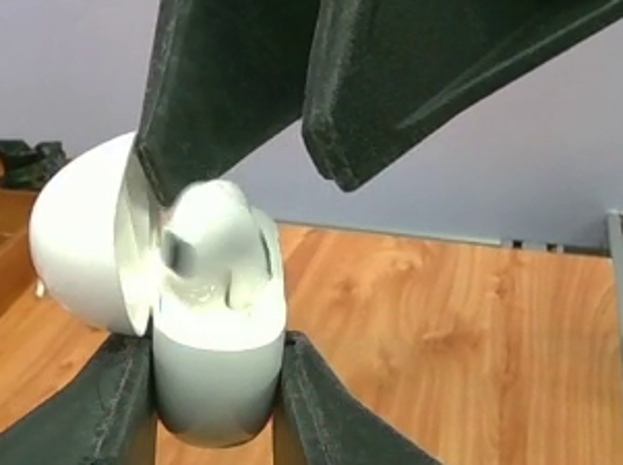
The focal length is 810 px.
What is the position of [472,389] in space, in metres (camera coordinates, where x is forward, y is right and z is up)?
(0.542, 0.104, -0.103)

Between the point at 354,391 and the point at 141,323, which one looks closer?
the point at 141,323

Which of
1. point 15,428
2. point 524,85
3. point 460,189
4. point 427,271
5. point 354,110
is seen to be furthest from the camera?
point 460,189

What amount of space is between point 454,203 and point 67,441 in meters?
0.762

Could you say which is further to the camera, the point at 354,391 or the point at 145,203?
the point at 354,391

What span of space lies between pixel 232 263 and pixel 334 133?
0.086ft

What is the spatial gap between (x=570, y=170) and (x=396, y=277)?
225 mm

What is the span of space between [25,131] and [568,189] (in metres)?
0.593

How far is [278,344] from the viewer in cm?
11.8

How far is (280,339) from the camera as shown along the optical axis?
118 mm

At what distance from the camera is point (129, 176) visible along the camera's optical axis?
12.5 cm

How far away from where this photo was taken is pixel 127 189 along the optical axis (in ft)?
0.405

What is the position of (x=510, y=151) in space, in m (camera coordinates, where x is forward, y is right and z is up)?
(0.790, 0.186, 0.076)

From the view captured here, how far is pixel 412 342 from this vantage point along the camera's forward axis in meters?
0.593

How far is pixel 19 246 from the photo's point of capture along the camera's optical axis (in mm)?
640

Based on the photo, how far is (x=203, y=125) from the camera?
145 mm

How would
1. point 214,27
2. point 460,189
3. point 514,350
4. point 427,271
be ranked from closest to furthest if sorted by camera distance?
1. point 214,27
2. point 514,350
3. point 427,271
4. point 460,189

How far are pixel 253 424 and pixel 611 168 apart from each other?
71.9 centimetres

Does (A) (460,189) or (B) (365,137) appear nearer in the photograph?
(B) (365,137)

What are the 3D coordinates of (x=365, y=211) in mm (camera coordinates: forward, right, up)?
(856, 54, 21)

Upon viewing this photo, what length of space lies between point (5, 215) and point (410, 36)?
26.13 inches

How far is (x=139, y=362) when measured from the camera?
0.386 feet

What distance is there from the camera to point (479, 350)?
1.921ft
